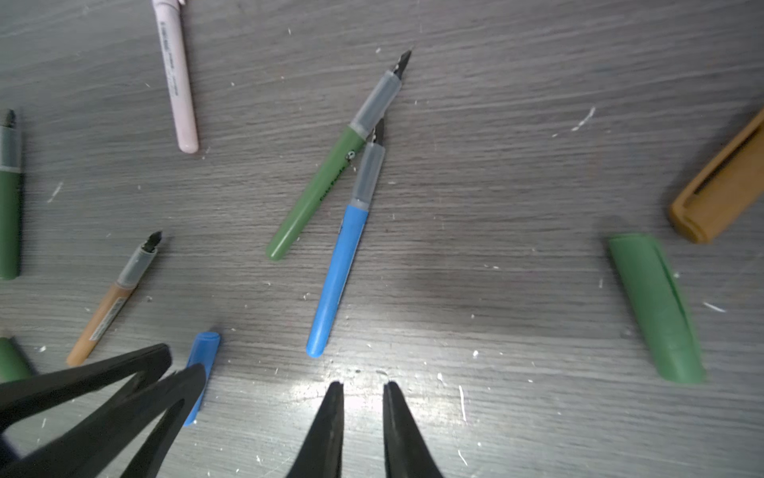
[INFO] the pale pink pen near (176, 79) side relative to gripper (left/right): left
[INFO] the green cap near (656, 306) distance from fingertips: 11.8 centimeters
[INFO] TCP lateral offset to the blue pen near (339, 269): left 1.6 centimeters
[INFO] Wrist camera up/down from the tool axis toward the blue pen near (339, 269): up
[INFO] the pale pink pen near (176, 79) along-axis offset from the gripper tips: 12.1 centimeters
[INFO] gripper line to the pale pink pen near (176, 79), vertical (wrist cam): up 9.7 centimeters
